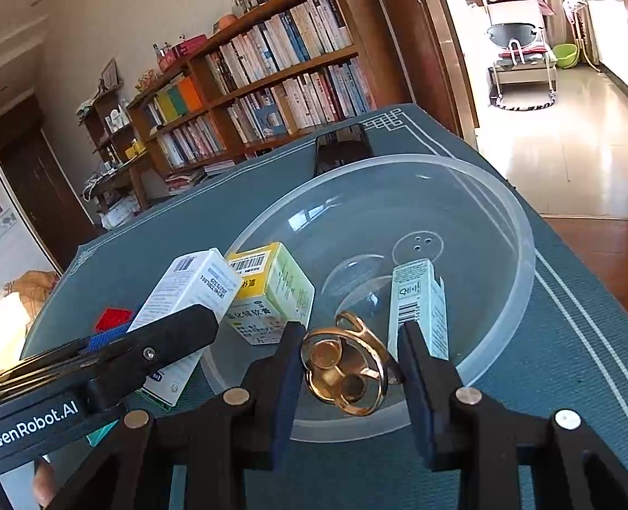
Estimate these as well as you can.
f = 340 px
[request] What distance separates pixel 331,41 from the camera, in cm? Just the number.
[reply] 96.2
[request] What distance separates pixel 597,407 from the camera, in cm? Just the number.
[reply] 10.6
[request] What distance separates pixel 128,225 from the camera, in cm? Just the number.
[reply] 63.3
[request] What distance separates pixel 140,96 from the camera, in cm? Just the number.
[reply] 159.2
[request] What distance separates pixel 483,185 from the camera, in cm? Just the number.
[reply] 19.6
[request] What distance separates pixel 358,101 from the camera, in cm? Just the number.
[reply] 107.0
